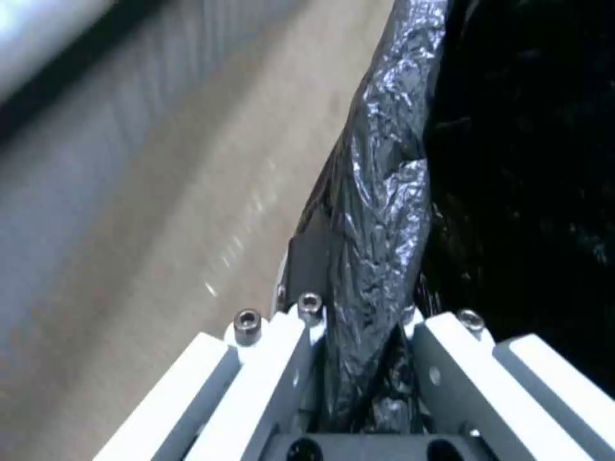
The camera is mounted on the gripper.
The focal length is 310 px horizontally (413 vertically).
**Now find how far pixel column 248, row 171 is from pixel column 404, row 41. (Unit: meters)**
0.462 m

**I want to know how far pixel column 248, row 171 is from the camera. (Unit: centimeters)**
56.2 cm

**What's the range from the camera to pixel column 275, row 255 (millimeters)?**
509 mm

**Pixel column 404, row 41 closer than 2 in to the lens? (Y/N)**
N

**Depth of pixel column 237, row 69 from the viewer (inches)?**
25.9 in

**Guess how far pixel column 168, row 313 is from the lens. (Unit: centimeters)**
43.5 cm

